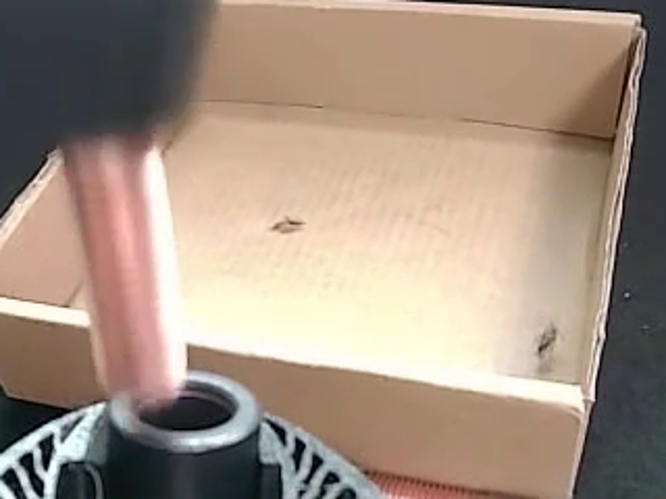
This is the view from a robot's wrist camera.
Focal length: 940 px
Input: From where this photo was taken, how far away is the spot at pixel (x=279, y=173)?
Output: 34.1 cm
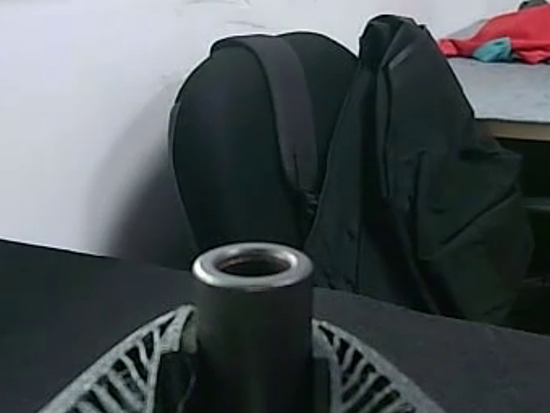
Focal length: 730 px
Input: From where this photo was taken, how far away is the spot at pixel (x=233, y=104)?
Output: 75.8 cm
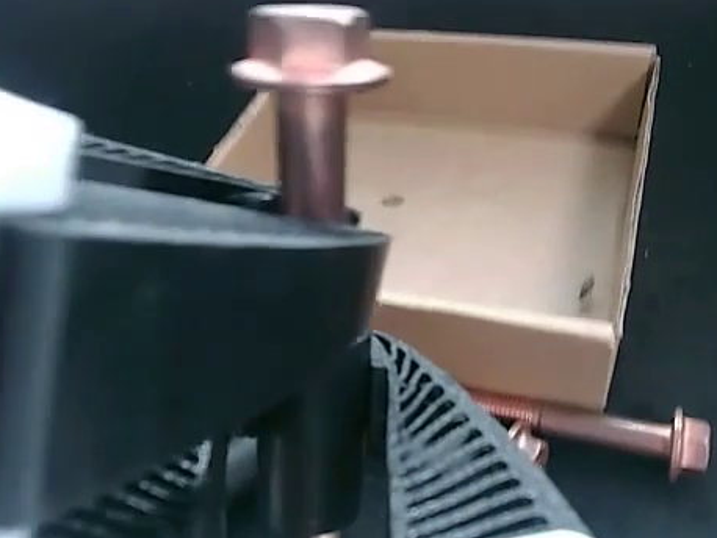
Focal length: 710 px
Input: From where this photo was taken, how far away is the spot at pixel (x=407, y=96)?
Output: 34.7 cm
